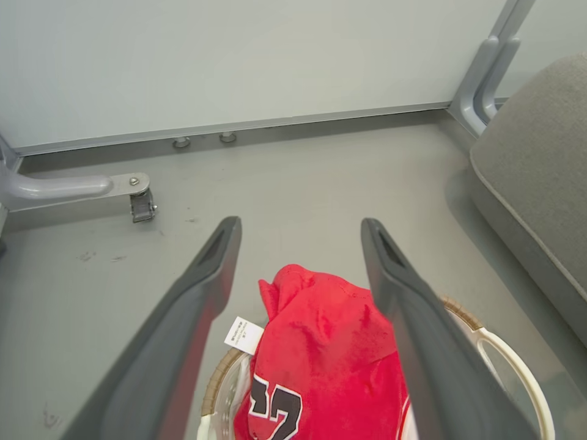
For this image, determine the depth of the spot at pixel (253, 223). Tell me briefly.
555 millimeters or so.
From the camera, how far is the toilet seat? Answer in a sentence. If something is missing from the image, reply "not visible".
not visible
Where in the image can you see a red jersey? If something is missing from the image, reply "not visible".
(323, 342)
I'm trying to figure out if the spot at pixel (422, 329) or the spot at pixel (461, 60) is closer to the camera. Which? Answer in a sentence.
The spot at pixel (422, 329) is closer to the camera.
